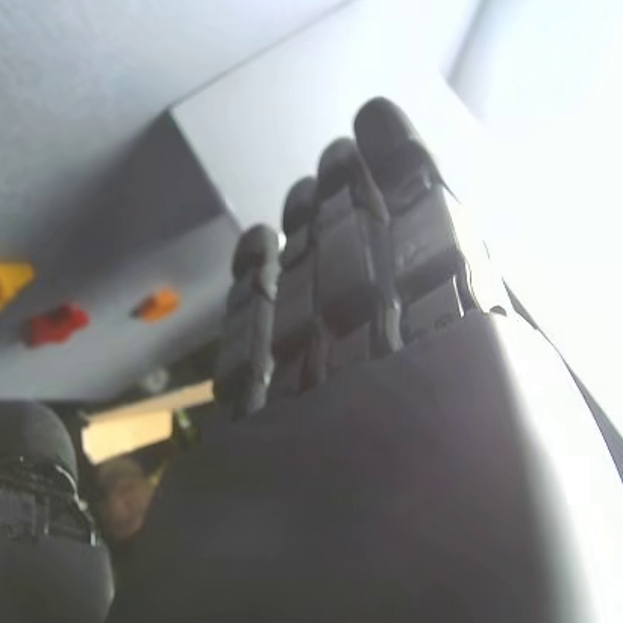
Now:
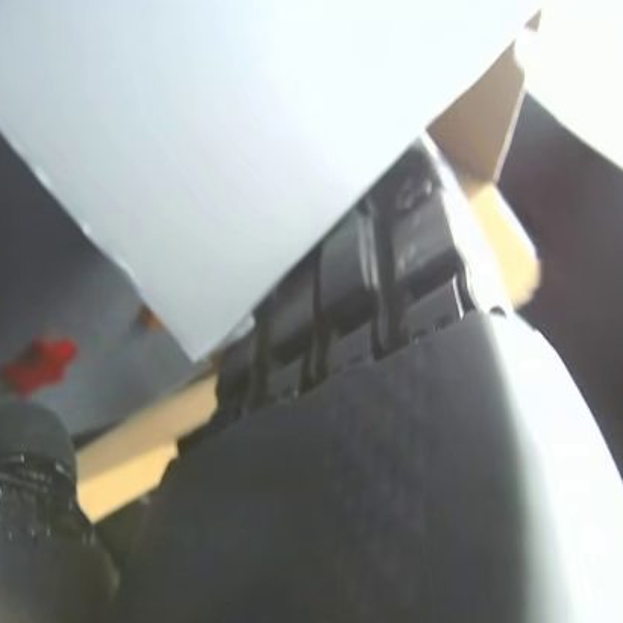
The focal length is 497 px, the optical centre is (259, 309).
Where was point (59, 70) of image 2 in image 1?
[250, 140]
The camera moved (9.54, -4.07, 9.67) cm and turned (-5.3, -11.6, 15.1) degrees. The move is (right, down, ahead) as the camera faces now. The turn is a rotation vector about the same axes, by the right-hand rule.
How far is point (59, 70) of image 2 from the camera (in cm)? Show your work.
Same point in image 1: (250, 140)
Lens distortion: small
With the camera's turn undone = (250, 140) rotated by (5.3, 11.6, -15.1) degrees = (300, 81)
Parallax in x = 300 − 59 = 241 px
Pixels from centre = 300 − 259 = 41 px
Depth = (focal length × move right − pixels from centre × move ahead) / parallax = (497 × 9.54 − 41 × 9.67) / 241 = (4741.38 − 396.47) / 241 = 4344.91 / 241 = 18.0 cm
